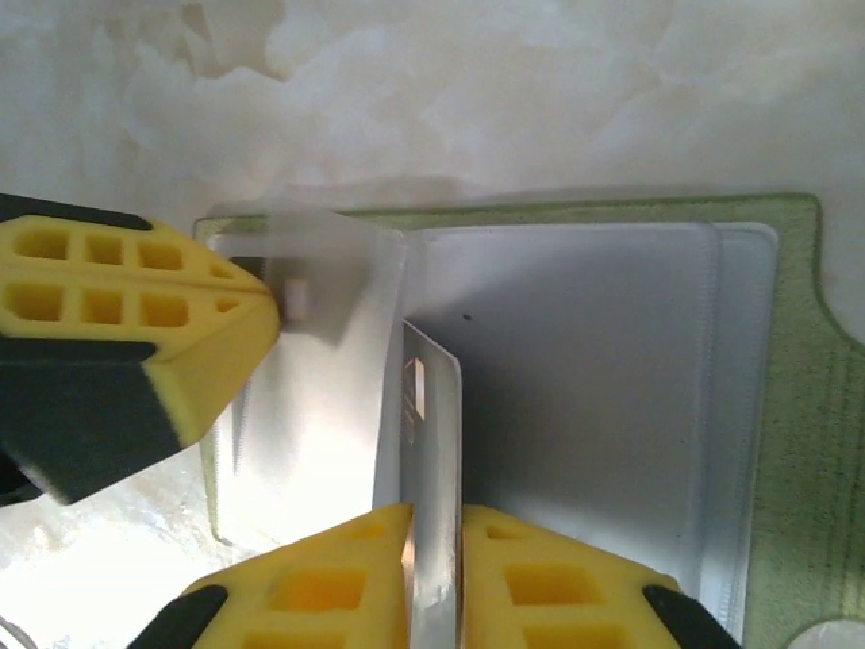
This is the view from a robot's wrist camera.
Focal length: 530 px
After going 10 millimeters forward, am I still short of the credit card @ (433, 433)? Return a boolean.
True
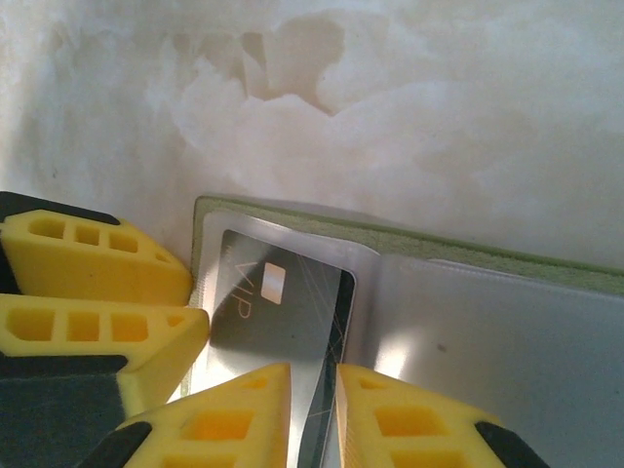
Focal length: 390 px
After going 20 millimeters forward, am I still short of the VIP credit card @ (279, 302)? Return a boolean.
True
